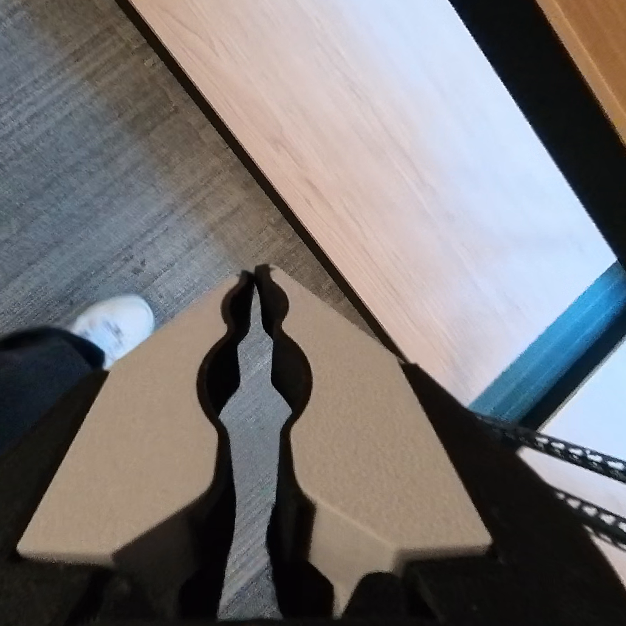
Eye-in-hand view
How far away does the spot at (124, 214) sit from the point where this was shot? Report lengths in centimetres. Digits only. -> 84.4
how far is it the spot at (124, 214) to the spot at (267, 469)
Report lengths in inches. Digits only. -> 21.4
